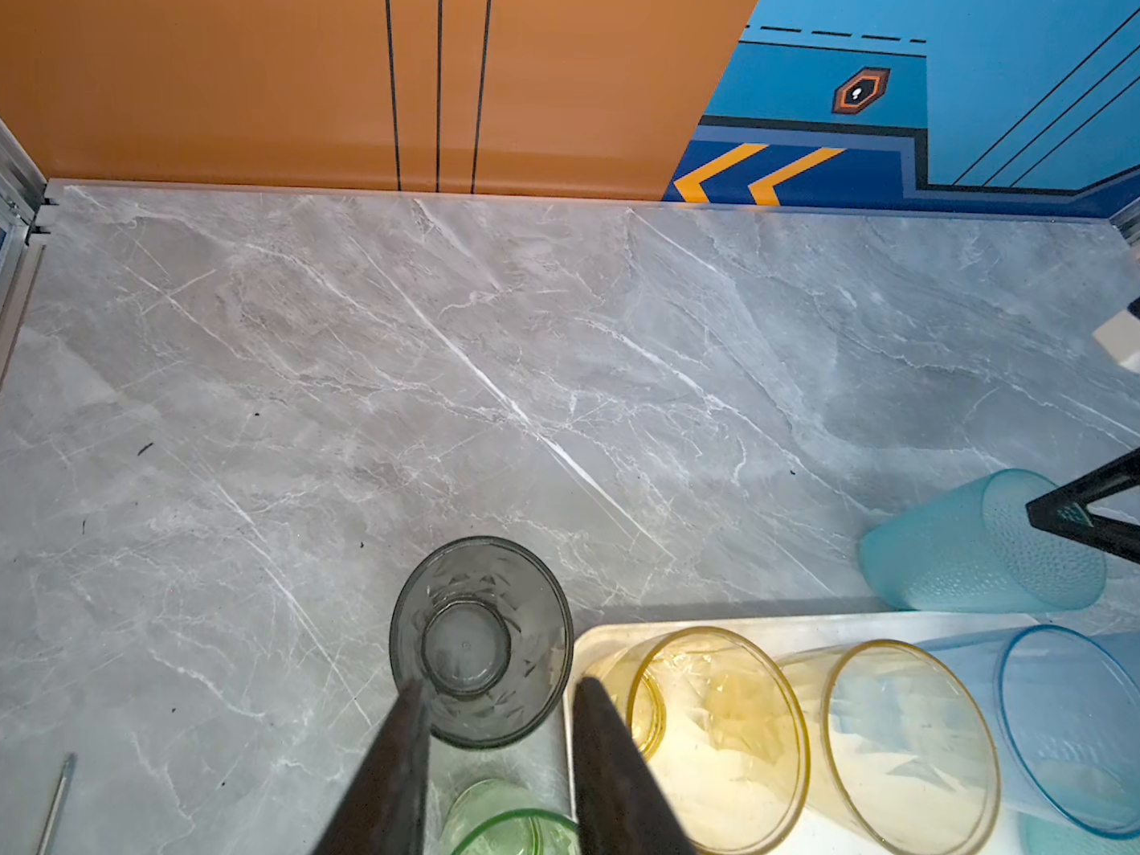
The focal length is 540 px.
The frosted blue tumbler located at <958, 557> measures 7.8 cm across.
The camera's distance to the frosted blue tumbler located at <958, 557> comes out to 33.2 cm.
